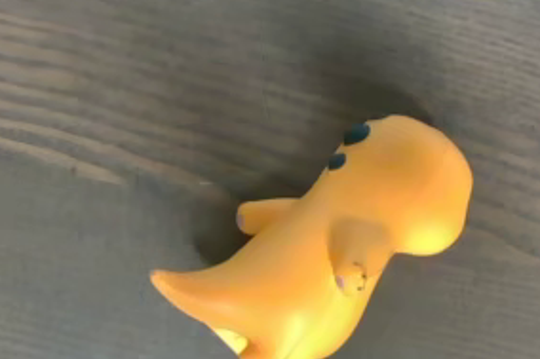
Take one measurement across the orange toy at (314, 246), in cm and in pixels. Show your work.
True span ≈ 12.7 cm
Edges: (219, 334), (438, 133)
Span in pixels = √((438 - 219)² + (334 - 133)²) = 297 px
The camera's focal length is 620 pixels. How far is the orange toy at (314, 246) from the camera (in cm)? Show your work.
Depth = focal length × true span / span in pixels = 620 × 12.7 / 297 = 26.5 cm
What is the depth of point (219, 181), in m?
0.316
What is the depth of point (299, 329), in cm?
24.3
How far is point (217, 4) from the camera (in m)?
0.342
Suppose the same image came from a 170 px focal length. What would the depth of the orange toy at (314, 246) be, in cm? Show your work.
Depth = focal length × true span / span in pixels = 170 × 12.7 / 297 = 7.3 cm
